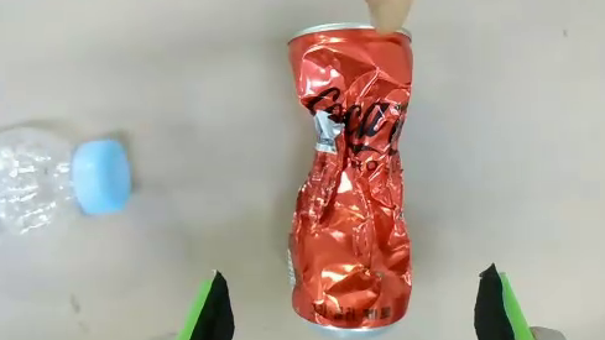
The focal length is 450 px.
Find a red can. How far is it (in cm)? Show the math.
Pixel: (351, 68)
Edge pixels: (350, 25), (350, 330)
Apparent span = 330 - 25 = 305 px
True span ≈ 11.7 cm
Distance = focal length × true span / apparent span = 450 × 11.7 / 305 = 17.3 cm
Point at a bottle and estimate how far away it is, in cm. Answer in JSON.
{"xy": [16, 179], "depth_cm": 19.3}
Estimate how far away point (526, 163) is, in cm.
22.1
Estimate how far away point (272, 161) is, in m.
0.210
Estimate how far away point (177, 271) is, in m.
0.213
